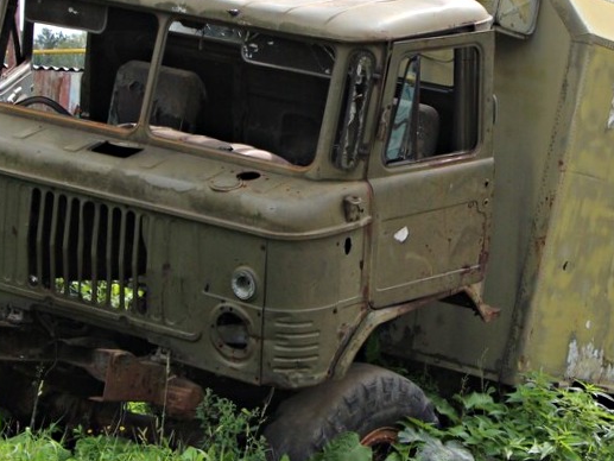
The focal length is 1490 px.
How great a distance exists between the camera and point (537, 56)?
8.36 m

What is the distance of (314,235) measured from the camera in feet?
22.3

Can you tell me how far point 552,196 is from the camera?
325 inches

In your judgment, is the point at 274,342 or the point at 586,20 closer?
the point at 274,342

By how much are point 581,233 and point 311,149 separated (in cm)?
199

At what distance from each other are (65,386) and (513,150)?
9.09 feet

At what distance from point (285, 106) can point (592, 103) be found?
6.17 feet

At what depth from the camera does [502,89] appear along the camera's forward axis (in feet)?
27.6

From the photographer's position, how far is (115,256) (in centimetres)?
723

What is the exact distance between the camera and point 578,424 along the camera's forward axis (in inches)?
322

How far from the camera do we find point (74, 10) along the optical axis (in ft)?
25.8

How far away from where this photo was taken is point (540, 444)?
26.0 feet

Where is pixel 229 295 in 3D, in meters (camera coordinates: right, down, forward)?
(-0.35, 0.30, 6.93)

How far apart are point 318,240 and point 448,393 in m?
2.18

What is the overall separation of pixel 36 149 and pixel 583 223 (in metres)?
3.17

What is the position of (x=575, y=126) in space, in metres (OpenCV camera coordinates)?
(1.51, -0.58, 8.29)

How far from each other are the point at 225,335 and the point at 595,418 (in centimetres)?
237

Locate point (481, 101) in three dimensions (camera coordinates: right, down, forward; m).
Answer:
(0.94, -0.69, 7.93)

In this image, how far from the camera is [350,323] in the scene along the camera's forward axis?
282 inches
